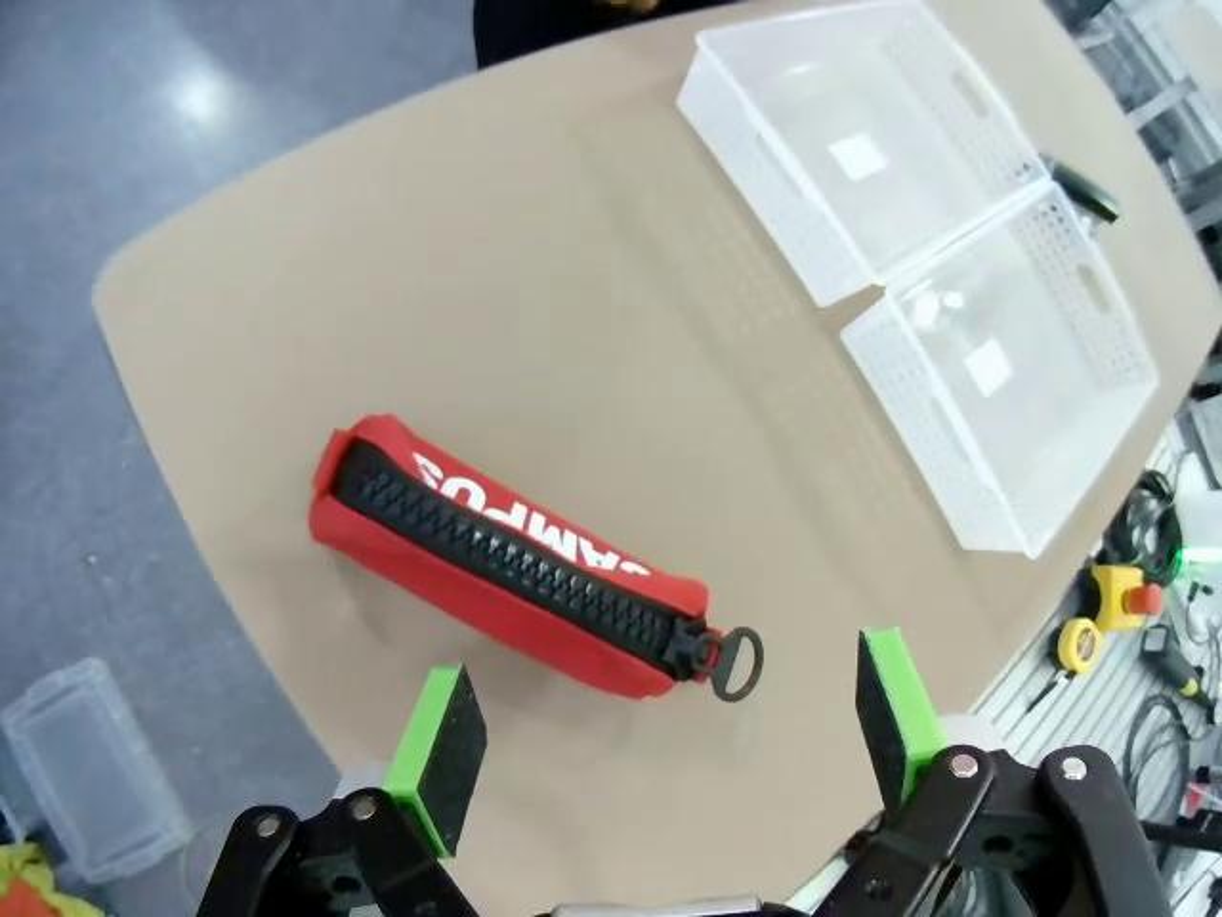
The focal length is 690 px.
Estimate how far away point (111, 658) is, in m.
1.070
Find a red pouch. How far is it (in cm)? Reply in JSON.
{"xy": [413, 514], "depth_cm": 27.6}
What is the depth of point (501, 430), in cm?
40.2
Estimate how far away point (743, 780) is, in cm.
40.9
